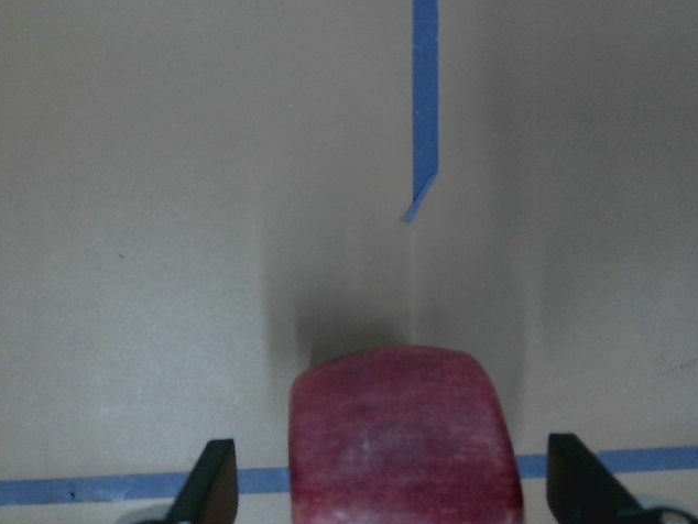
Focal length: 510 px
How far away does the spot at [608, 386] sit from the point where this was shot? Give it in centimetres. Roughly 20.5 centimetres.
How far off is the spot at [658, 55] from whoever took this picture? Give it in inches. It's about 7.8 inches away.
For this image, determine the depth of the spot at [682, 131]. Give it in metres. 0.200 metres from the camera.
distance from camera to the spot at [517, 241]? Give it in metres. 0.199 metres, roughly.
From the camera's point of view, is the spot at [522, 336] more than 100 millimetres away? Yes
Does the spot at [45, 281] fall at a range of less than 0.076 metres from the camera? No
